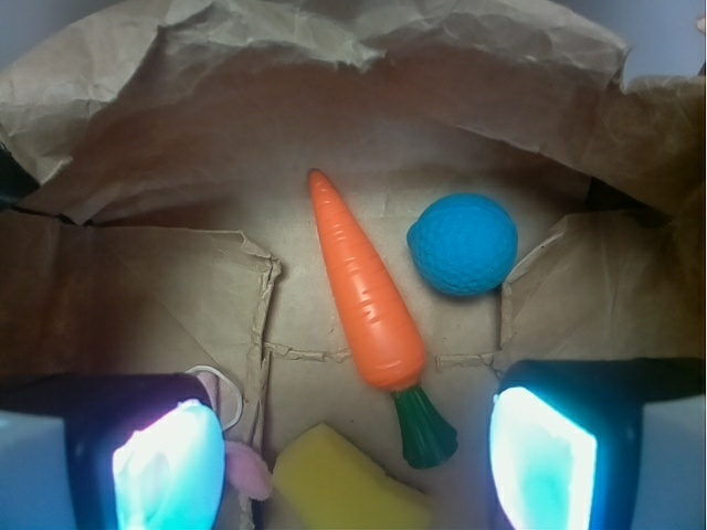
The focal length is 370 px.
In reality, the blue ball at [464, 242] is 4.0 cm wide.
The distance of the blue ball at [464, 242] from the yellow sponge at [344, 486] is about 10.1 cm.
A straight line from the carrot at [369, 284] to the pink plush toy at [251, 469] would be 8.5 cm long.
